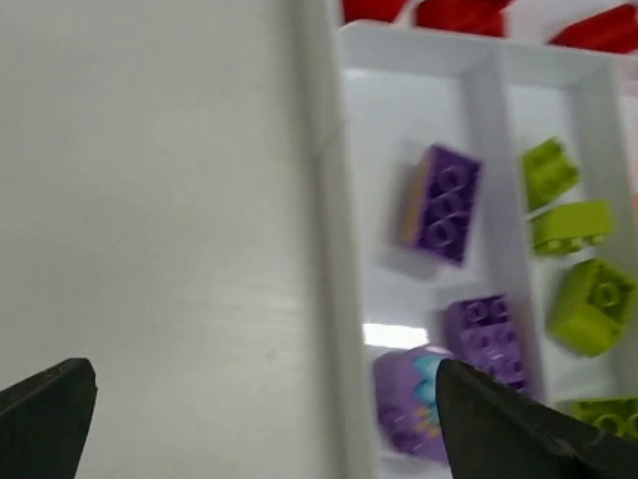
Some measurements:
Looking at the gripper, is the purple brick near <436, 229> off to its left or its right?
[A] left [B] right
[B] right
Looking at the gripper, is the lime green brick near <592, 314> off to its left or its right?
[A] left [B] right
[B] right
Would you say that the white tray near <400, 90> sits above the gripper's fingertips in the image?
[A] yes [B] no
[A] yes
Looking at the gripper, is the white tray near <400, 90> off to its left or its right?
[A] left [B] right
[B] right
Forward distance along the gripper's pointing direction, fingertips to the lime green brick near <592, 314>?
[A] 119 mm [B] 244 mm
[A] 119 mm
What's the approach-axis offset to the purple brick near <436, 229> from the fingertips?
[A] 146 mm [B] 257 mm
[A] 146 mm
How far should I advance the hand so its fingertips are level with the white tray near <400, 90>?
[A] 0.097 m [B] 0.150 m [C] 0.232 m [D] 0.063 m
[C] 0.232 m
